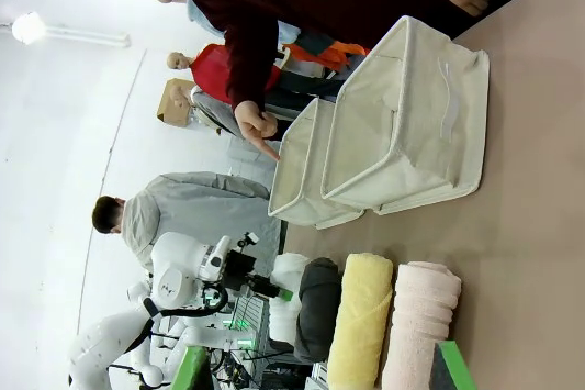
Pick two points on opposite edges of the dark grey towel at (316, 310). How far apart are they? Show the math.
Real size: about 21.2 cm
Opposite edges: (310, 361), (324, 258)
Size in the image = sqrt((324 - 310)^2 + (361 - 258)^2) = 104 px
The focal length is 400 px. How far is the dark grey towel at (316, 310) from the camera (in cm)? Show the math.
Distance from the camera = focal length * real size / size in the image = 400 * 21.2 / 104 = 81.5 cm
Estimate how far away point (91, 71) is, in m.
4.17
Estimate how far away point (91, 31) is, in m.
3.90
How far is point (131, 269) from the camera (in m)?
4.48
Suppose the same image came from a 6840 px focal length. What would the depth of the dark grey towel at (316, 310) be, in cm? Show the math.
Distance from the camera = focal length * real size / size in the image = 6840 * 21.2 / 104 = 1394.3 cm
